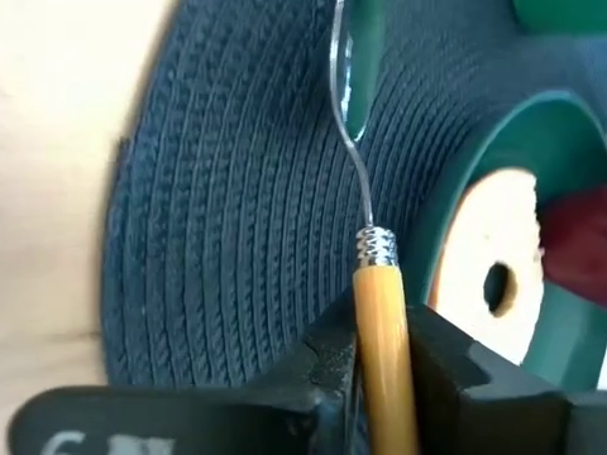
**Is the orange-handled spoon at 369,247 set back farther from the camera than the spot at pixel 439,364?**
Yes

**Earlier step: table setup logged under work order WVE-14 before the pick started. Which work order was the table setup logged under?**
It was logged under work order WVE-14.

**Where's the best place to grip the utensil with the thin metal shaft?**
By its yellow-orange handle, not the shaft.

**Estimate the distance between the camera and the spot at pixel 495,67. Use a full sentence.**
The spot at pixel 495,67 sits 19.3 centimeters from the camera.

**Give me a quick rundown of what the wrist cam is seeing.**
The black gripper is at the bottom of the view with a utensil that has a yellow-orange handle and a thin metal shaft. Below it is a dark blue ribbed placemat on a light surface. On the right, a teal bowl holds a pale round item with a hole in it and something dark red.

**Please report the distance between the lens and the spot at pixel 304,298. Use a full sentence.**
The camera is separated from the spot at pixel 304,298 by 13.2 centimeters.

